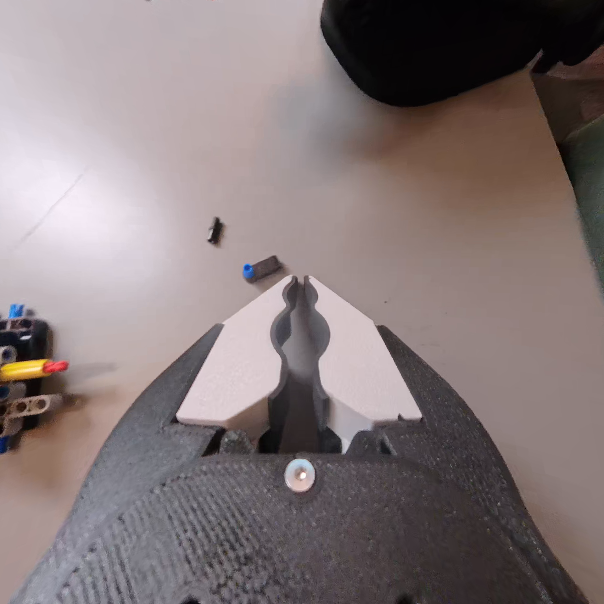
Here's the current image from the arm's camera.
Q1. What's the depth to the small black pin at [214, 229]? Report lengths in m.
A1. The camera is 0.157 m from the small black pin at [214, 229].

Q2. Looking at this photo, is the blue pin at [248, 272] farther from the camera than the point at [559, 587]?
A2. Yes

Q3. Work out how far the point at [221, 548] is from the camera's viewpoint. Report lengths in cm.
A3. 4.1 cm or so.

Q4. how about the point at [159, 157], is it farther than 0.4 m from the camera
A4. No

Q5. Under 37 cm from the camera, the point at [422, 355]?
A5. Yes

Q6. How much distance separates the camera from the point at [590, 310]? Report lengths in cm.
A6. About 16.8 cm from the camera.

